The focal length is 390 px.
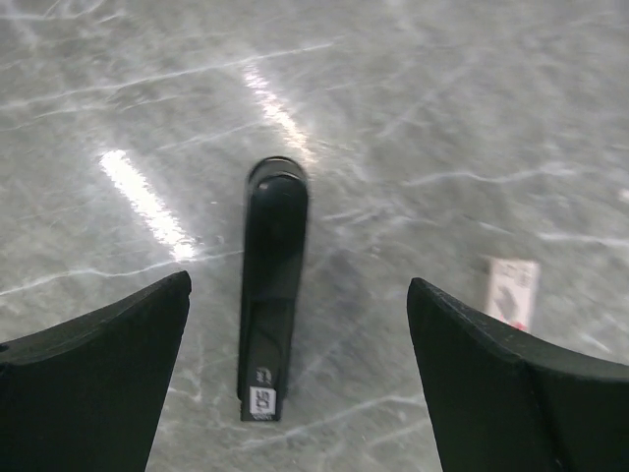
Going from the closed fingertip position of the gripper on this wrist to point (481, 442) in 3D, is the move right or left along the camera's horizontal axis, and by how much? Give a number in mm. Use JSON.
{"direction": "right", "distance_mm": 43}

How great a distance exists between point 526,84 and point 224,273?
0.735 ft

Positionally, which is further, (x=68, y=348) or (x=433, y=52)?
(x=433, y=52)

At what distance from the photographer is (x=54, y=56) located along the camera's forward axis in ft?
0.677

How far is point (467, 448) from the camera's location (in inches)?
3.59

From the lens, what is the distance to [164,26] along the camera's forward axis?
0.691 feet

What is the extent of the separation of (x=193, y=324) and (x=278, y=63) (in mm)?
165

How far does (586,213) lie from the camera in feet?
0.856

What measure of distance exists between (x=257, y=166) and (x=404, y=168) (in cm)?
9.0

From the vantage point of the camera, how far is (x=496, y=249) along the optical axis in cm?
25.6

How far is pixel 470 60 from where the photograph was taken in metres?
0.235

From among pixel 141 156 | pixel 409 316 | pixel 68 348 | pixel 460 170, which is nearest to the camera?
pixel 68 348

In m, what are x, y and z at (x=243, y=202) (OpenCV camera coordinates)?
(-0.042, -0.022, 0.231)

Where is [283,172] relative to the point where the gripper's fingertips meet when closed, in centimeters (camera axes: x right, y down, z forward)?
(-0.8, -4.8, 2.5)

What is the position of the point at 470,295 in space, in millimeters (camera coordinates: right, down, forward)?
(106, 38, 259)

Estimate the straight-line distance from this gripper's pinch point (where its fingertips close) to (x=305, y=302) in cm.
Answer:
9.8

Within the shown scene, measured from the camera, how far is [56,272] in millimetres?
223

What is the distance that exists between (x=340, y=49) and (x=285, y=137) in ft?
0.198

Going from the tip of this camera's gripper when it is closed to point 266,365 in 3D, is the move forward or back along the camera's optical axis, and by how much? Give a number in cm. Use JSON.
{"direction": "forward", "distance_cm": 5.4}

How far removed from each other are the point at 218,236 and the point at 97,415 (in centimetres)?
15.1

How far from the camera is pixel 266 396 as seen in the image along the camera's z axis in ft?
0.693

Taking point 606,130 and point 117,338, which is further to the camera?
point 606,130

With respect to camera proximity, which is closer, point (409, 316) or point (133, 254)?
point (409, 316)

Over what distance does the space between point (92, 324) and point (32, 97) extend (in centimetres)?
18.0

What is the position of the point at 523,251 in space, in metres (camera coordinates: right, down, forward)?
(0.142, 0.009, 0.259)

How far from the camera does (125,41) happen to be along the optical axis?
20.9cm

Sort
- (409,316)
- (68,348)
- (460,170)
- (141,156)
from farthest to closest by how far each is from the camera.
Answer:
(460,170), (141,156), (409,316), (68,348)
